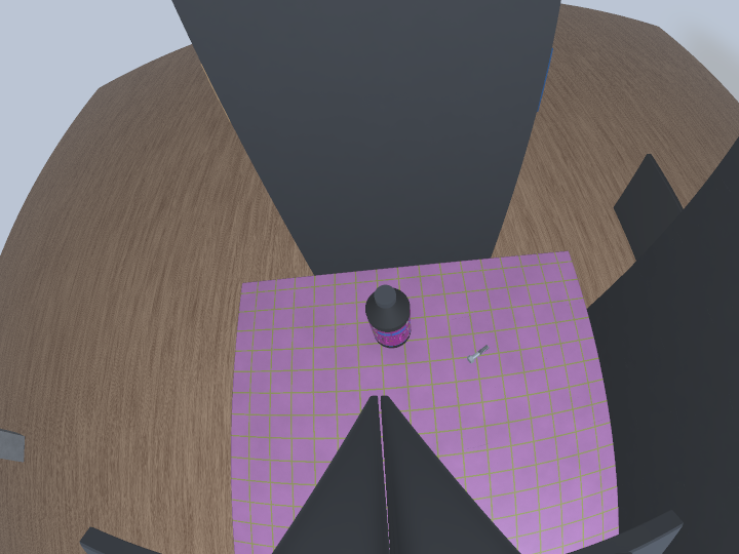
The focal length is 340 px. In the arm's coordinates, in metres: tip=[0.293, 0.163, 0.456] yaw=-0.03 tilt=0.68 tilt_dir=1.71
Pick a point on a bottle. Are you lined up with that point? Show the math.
Bottle: at (389, 316)
Going straight down, the gripper lands at: (405, 428)
Gap right in the image ≈ -0.014 m
Gap up in the image ≈ 0.153 m
Image right, in the arm's axes = (cos(yaw), sin(yaw)) = (cos(-0.03), sin(-0.03)) = (1.000, -0.030)
Image up, in the arm's axes = (-sin(yaw), cos(yaw)) = (0.030, 1.000)
Move = gap right × image right + gap up × image up = -0.014 × (1.000, -0.030) + 0.153 × (0.030, 1.000) = (-0.009, 0.153) m
New position = tip + move = (0.293, 0.163) + (-0.009, 0.153) = (0.284, 0.316) m
Distance to move = √((-0.009)² + 0.153²) = 0.153 m
Lined up (within 0.02 m)? 0.153 ≥ 0.02, so no
